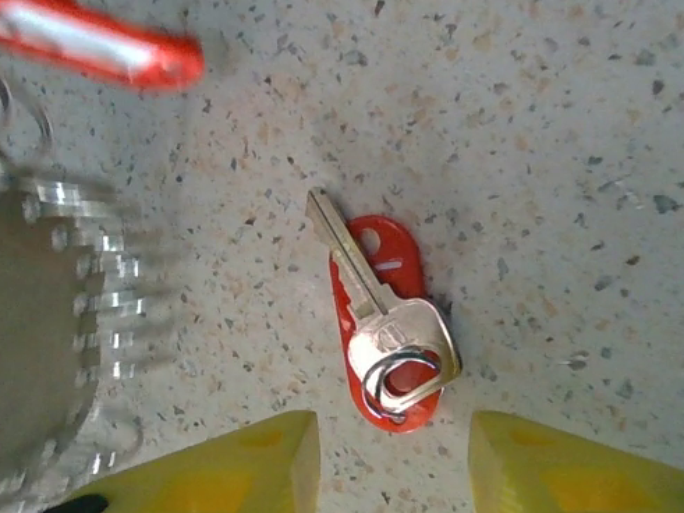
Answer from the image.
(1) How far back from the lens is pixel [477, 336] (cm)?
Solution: 11.4 cm
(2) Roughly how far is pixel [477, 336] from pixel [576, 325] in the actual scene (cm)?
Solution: 2.0 cm
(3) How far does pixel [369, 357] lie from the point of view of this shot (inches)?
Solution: 4.7 in
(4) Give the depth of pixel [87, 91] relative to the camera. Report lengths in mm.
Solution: 165 mm
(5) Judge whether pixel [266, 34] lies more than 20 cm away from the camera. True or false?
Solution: False
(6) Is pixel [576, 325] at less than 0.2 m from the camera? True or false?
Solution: True
